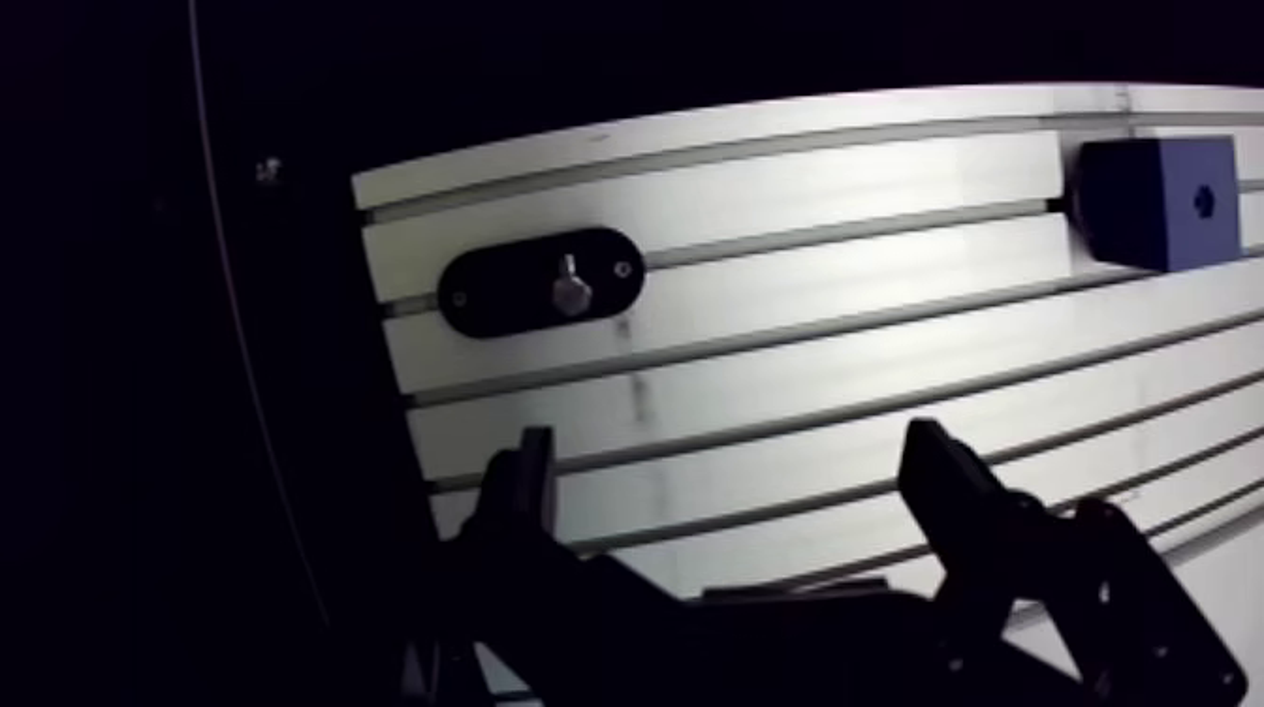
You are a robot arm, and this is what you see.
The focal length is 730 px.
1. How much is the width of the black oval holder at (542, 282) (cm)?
4.6 cm
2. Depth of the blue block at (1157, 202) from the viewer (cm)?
30.1 cm
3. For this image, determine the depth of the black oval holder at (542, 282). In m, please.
0.350 m
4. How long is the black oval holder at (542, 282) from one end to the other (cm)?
10.5 cm
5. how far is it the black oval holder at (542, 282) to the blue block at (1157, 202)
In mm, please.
338 mm
